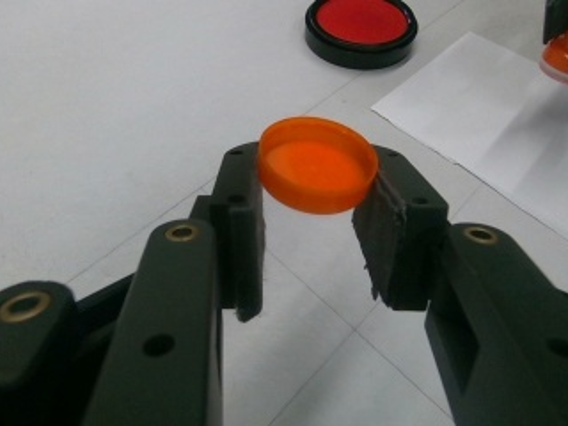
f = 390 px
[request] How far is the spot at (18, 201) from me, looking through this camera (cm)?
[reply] 16.8 cm
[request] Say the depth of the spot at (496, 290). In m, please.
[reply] 0.063 m
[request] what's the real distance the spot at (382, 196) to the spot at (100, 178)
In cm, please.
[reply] 13.9 cm
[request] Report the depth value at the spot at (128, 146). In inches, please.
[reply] 7.4 in
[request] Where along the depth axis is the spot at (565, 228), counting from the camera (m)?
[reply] 0.169 m
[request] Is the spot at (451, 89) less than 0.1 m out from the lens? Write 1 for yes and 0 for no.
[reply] 0
